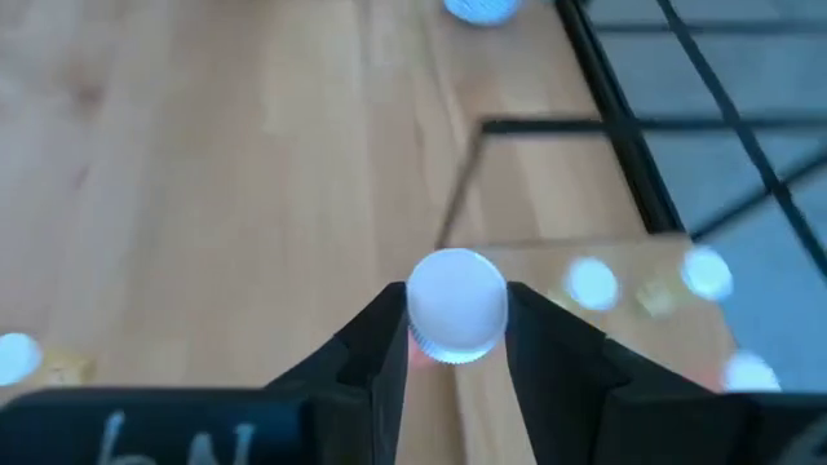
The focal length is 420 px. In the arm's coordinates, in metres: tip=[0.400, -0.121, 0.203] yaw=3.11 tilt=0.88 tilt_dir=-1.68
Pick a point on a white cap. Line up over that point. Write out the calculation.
White cap: at (21, 355)
Where the gripper would land: (452, 302)
Error right in the image ≈ -0.209 m
Error up in the image ≈ 0.012 m (as if seen from straight overhead; perspective puts the point's pixel below the landing spot)
Image right, in the arm's axes = (cos(yaw), sin(yaw)) = (cos(3.11), sin(3.11)) = (-1.000, 0.032)
Image up, in the arm's axes = (-sin(yaw), cos(yaw)) = (-0.032, -1.000)
Move = error right × image right + error up × image up = -0.209 × (-1.000, 0.032) + 0.012 × (-0.032, -1.000) = (0.209, -0.019) m
New position = tip + move = (0.400, -0.121) + (0.209, -0.019) = (0.609, -0.140) m
Length of the move = √(0.209² + (-0.019)²) = 0.210 m
Lined up already (within 0.02 m)? 0.210 ≥ 0.02, so no
